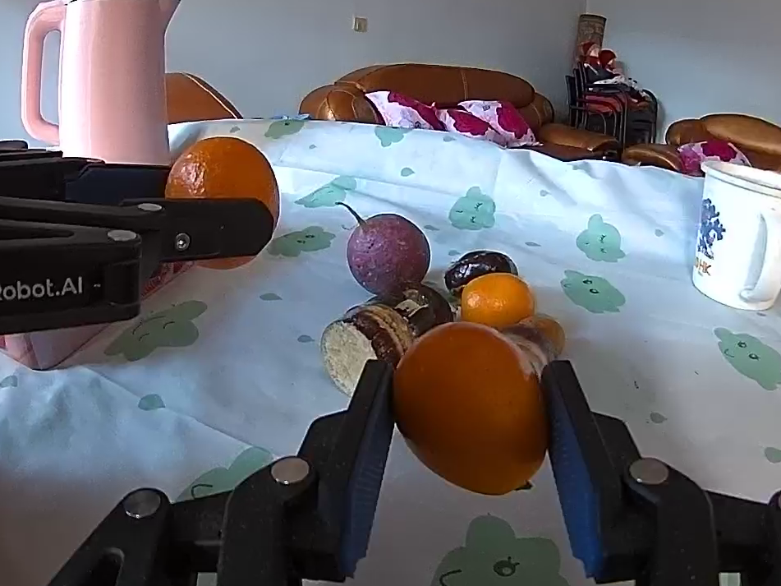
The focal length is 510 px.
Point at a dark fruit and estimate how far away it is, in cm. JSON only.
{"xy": [483, 261], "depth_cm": 29.3}
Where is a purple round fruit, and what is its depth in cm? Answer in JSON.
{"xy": [387, 246], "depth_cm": 28.9}
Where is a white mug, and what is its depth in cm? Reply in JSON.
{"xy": [752, 214], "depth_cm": 31.2}
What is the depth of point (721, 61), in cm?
369.1
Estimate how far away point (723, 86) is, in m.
3.721
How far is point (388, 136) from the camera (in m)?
0.537
